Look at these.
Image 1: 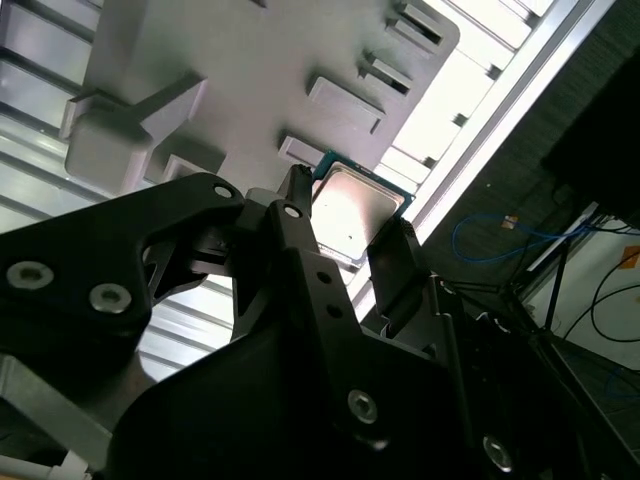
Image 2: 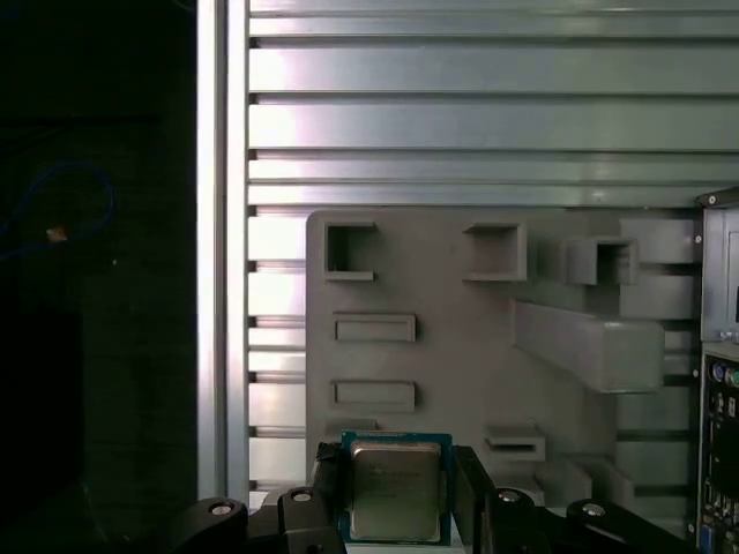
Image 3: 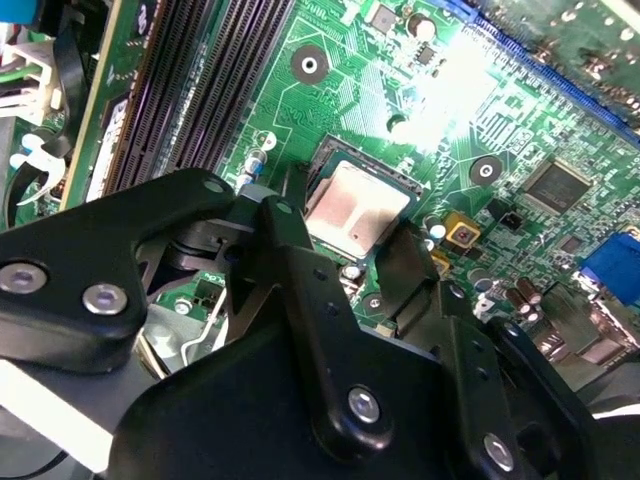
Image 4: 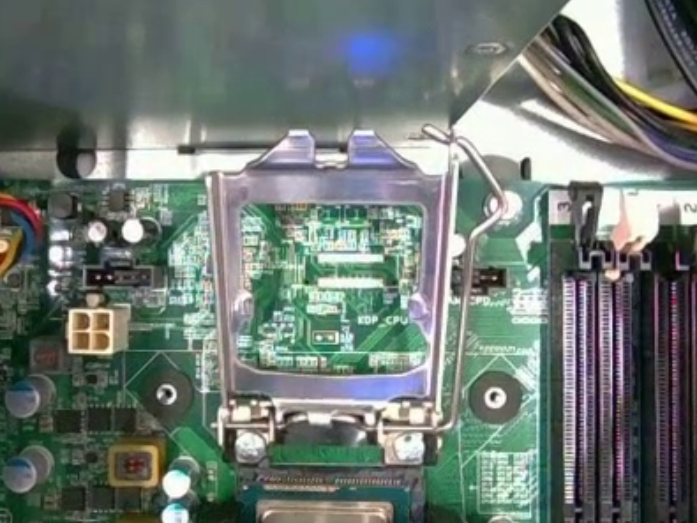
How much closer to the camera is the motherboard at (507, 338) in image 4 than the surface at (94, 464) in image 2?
103.0 centimetres.
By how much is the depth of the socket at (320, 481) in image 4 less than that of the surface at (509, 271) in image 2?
13.0 centimetres.
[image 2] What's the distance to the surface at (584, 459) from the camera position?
Approx. 31.6 centimetres.
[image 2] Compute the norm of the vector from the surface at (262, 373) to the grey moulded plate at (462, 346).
Approx. 14.4 centimetres.
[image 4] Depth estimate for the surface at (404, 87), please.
Approx. 11.5 centimetres.
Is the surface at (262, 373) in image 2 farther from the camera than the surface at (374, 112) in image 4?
Yes.
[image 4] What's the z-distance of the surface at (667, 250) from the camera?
Approx. 15.6 centimetres.
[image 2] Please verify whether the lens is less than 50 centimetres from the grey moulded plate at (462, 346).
Yes.
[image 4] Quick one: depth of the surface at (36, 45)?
Approx. 9.0 centimetres.
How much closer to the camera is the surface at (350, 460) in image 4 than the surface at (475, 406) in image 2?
15.9 centimetres.
